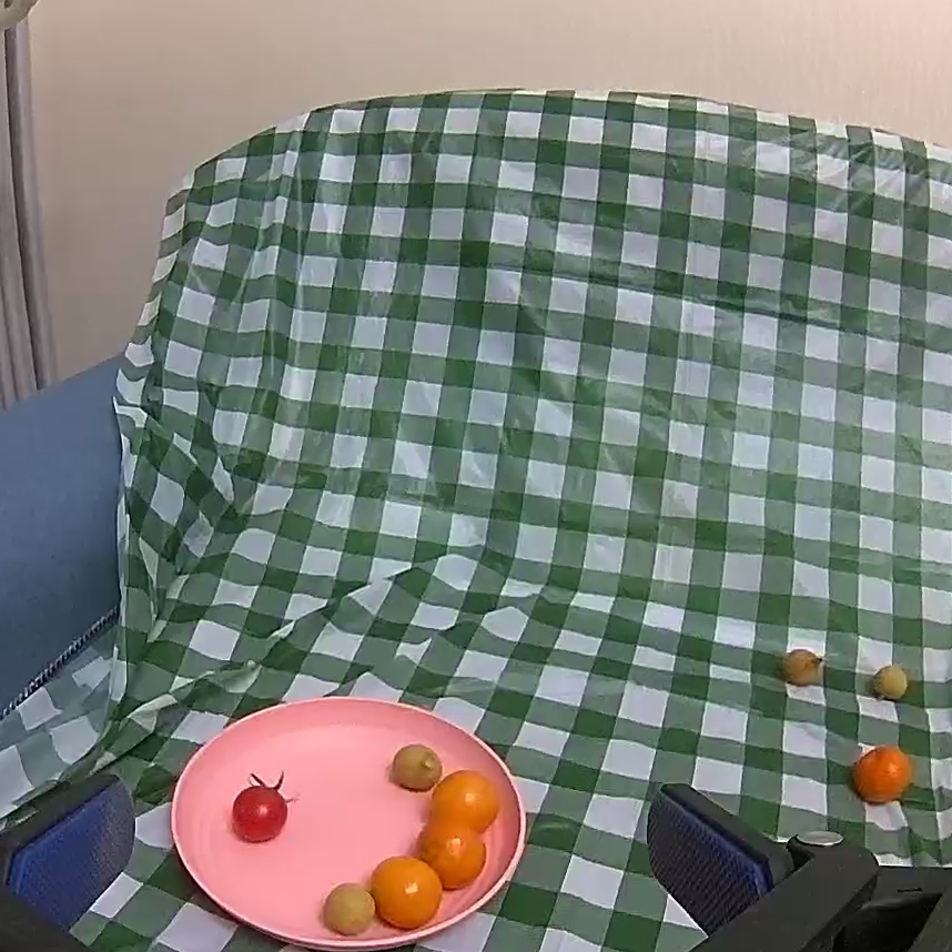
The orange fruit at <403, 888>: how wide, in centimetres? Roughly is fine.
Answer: approximately 4 centimetres
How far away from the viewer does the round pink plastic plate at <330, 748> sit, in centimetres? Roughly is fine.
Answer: approximately 52 centimetres
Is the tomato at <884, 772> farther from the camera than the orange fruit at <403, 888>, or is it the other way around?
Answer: the tomato
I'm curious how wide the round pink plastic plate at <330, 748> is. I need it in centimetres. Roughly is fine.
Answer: approximately 20 centimetres
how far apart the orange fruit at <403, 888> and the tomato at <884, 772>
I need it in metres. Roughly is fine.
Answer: approximately 0.32 metres
